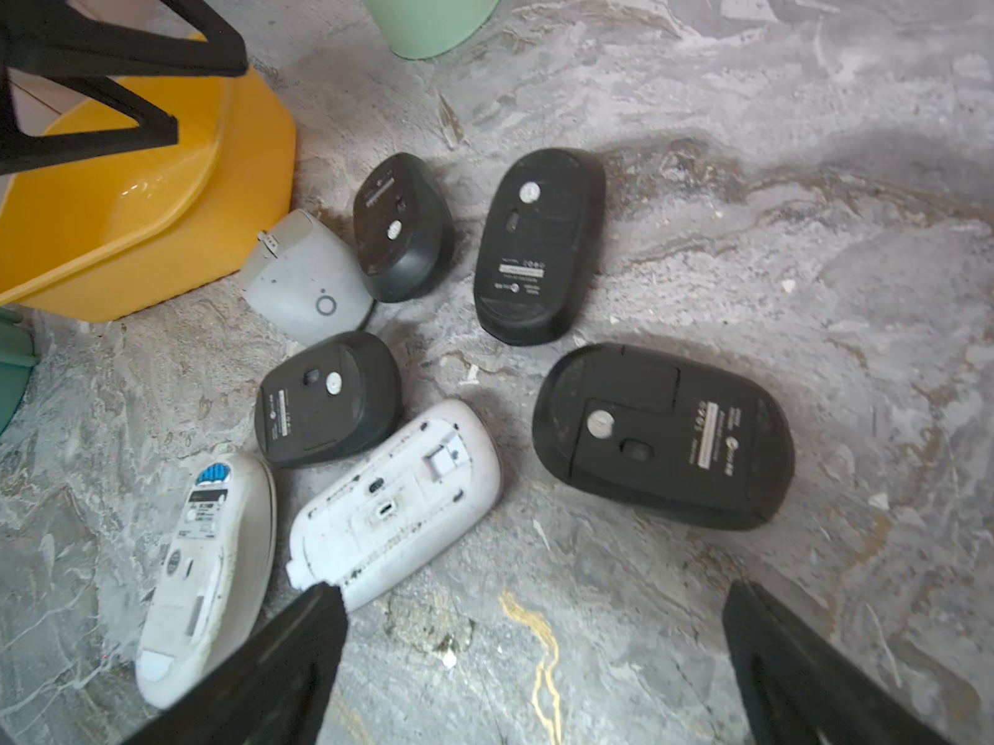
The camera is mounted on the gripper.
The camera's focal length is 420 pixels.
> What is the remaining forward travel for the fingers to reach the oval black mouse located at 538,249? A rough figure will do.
138 millimetres.
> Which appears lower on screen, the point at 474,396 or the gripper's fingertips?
The gripper's fingertips.
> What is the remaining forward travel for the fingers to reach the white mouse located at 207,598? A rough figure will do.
62 millimetres.
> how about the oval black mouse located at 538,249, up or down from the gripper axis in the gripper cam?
Up.
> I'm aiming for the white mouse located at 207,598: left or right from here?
Left.
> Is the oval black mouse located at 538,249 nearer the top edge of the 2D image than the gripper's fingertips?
Yes.
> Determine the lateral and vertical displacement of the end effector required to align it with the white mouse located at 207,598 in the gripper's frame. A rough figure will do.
151 millimetres to the left; 86 millimetres down.
